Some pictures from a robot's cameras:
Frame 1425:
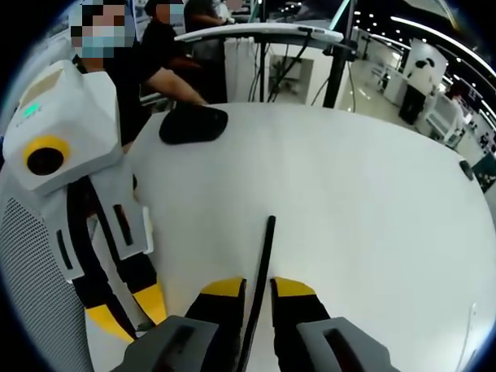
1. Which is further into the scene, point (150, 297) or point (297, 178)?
Point (297, 178)
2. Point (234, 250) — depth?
0.137 meters
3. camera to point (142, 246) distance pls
0.088 meters
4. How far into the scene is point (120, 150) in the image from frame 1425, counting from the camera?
0.081 meters
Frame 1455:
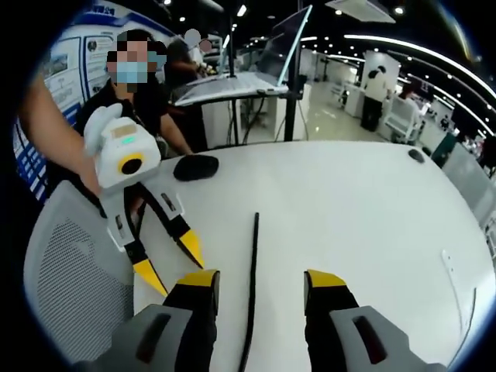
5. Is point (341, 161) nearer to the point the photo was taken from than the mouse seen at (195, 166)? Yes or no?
No
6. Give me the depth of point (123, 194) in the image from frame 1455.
0.140 meters
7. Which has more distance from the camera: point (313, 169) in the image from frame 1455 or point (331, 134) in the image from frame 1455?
Point (331, 134) in the image from frame 1455
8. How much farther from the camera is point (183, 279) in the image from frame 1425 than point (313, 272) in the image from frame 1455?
0.024 meters
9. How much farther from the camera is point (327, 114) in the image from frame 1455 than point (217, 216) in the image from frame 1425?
2.789 meters
